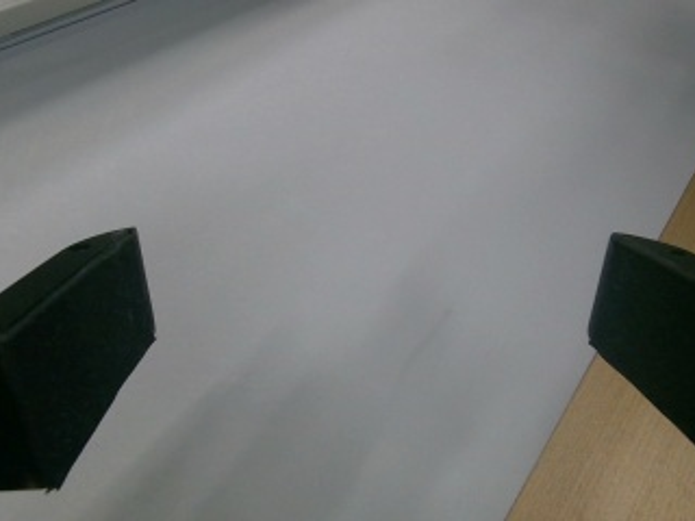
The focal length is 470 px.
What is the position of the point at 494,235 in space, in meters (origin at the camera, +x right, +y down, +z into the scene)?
(0.055, -0.009, 0.177)

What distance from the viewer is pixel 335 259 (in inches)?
6.32

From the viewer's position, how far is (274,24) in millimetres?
231

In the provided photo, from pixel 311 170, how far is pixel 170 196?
53 mm

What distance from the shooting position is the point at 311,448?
126 millimetres

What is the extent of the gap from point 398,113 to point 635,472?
157mm

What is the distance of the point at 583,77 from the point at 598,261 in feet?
0.395

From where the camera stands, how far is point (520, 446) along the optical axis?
135mm

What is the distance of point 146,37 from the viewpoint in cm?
21.1

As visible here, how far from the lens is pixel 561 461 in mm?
136

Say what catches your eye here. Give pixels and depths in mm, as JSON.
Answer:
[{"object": "wooden strip", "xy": [620, 437], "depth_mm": 144}]

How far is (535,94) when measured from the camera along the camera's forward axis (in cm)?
23.1

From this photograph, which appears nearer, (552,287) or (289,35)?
(552,287)

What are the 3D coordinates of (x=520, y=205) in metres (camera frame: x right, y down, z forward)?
(0.068, -0.022, 0.188)

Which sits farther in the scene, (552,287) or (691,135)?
(691,135)

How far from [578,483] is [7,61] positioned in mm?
258

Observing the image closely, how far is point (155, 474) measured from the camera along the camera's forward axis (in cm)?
11.7
